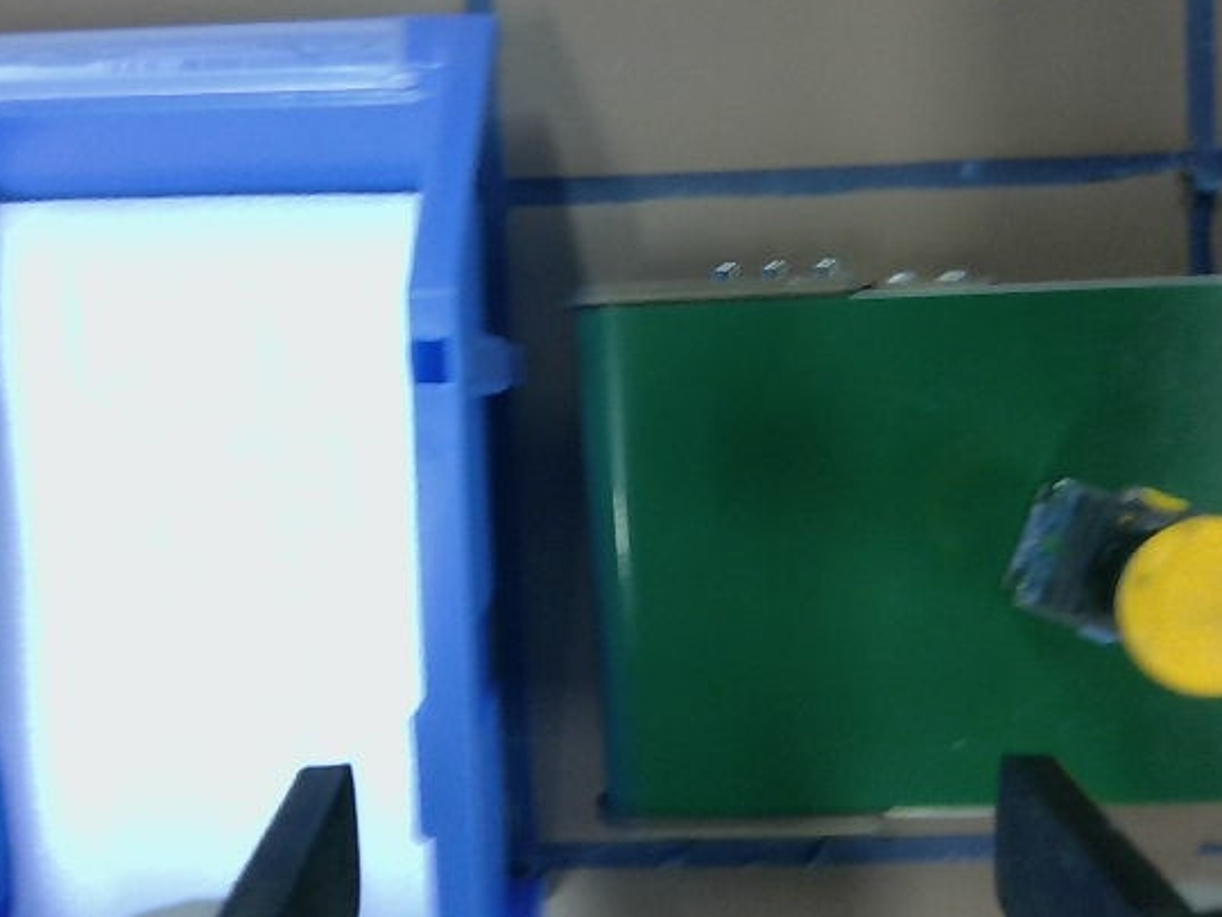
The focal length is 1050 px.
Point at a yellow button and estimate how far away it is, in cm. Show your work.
Pixel: (1207, 601)
Endpoints: (1210, 517), (1210, 696)
Apparent size = 696 - 517 = 179 px
Actual size ≈ 4.0 cm
Distance = focal length × actual size / apparent size = 1050 × 4.0 / 179 = 23.5 cm
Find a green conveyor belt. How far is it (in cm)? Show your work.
Pixel: (820, 469)
Endpoints: (942, 290), (957, 801)
Apparent size = √((957 - 942)² + (801 - 290)²) = 511 px
Actual size ≈ 14.5 cm
Distance = focal length × actual size / apparent size = 1050 × 14.5 / 511 = 29.8 cm
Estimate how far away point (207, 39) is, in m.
0.32
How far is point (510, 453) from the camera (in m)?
0.37
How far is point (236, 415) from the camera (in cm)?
34.7
